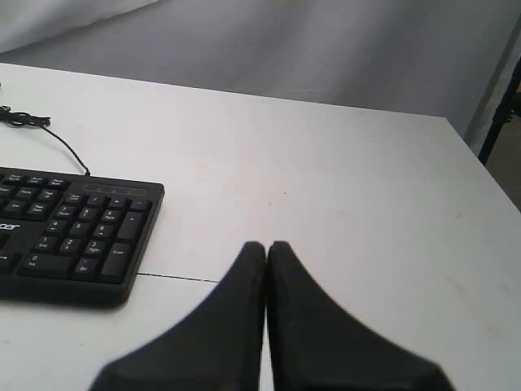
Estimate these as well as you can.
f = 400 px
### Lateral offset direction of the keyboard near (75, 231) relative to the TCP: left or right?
left

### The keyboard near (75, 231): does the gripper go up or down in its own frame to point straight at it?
down

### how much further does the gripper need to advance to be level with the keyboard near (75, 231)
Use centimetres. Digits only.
19.3

